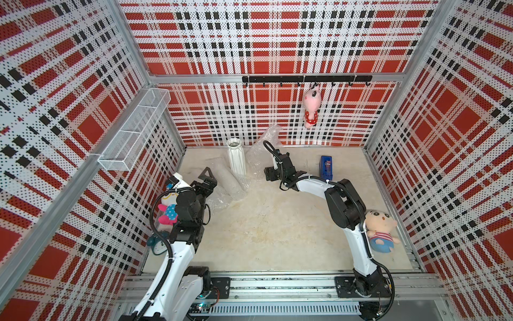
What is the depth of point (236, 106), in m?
1.061
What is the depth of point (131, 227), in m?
0.813
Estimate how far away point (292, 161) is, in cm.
117.3
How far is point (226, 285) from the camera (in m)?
0.751
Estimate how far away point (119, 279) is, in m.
0.744
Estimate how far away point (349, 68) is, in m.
0.905
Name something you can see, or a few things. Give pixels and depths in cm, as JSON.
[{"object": "tall white ribbed vase", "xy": [236, 155], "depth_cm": 94.2}, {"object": "black hook rail", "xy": [351, 79], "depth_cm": 90.5}, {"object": "pink hanging plush toy", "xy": [312, 96], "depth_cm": 91.7}]
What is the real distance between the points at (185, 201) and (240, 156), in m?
0.435
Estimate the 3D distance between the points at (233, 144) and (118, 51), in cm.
56.6
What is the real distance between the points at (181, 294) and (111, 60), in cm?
83.7
